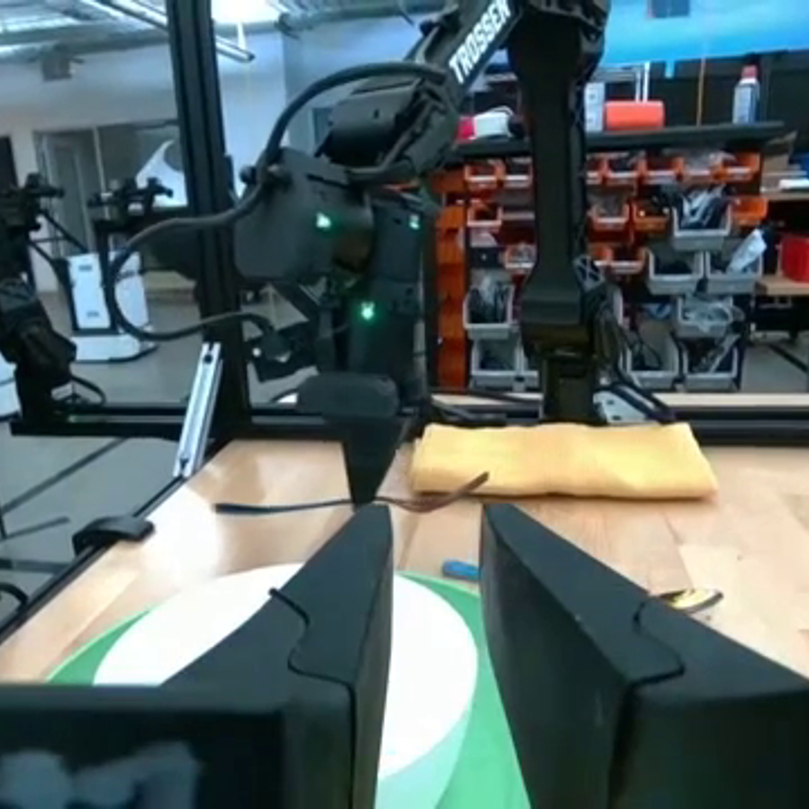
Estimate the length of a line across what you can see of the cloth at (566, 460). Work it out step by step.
Physical size ~ 24.1 cm
Edges: (414, 460), (704, 460)
Size in the image = 704 - 414 = 290 px
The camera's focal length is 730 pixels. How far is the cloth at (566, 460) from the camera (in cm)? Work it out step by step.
Depth = focal length * physical size / size in the image = 730 * 24.1 / 290 = 60.7 cm
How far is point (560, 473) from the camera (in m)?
0.606
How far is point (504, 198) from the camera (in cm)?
233.3
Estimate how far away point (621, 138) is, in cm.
208.6
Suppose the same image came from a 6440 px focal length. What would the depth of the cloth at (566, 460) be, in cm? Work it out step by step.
Depth = focal length * physical size / size in the image = 6440 * 24.1 / 290 = 535.2 cm
